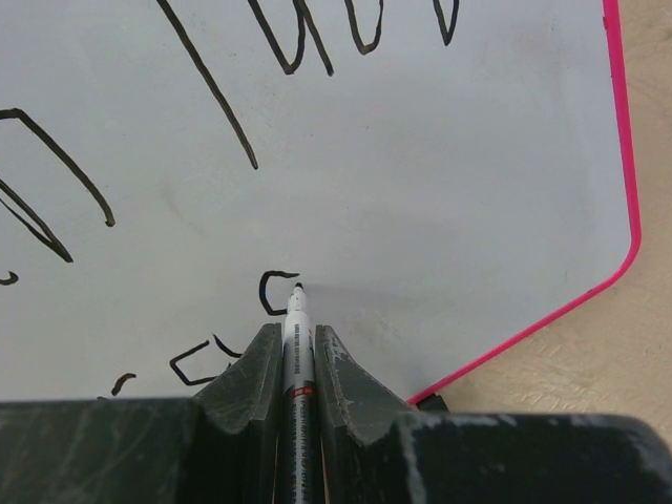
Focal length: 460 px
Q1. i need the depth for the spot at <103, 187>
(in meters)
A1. 0.151 m

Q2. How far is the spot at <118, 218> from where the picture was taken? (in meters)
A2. 0.157 m

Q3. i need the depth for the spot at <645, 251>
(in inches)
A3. 11.0 in

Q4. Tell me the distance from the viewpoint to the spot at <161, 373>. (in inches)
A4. 7.8 in

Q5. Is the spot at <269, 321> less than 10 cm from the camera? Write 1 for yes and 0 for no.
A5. 0

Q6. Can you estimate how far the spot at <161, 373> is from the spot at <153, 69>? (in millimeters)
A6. 129 mm

